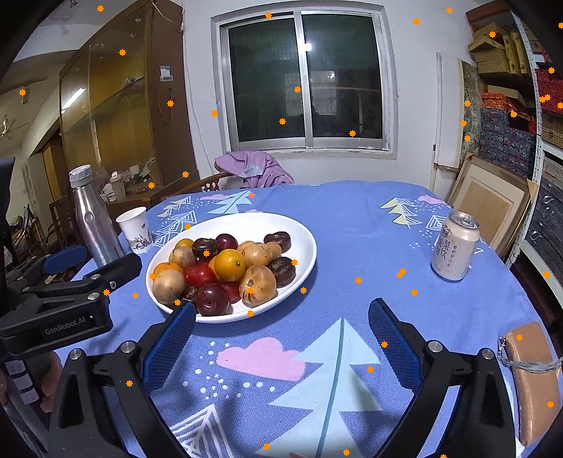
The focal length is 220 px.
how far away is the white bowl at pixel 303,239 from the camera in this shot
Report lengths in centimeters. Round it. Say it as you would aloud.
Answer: thirty-three centimetres
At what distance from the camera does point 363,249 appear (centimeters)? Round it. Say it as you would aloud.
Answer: thirty-four centimetres
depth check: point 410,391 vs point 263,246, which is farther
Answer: point 263,246
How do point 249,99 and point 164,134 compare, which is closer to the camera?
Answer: point 164,134
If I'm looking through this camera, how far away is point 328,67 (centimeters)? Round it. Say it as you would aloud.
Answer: one hundred seven centimetres
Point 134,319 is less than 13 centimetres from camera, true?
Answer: no
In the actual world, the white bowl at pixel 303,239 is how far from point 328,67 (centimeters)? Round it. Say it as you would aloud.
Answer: one hundred thirty-nine centimetres
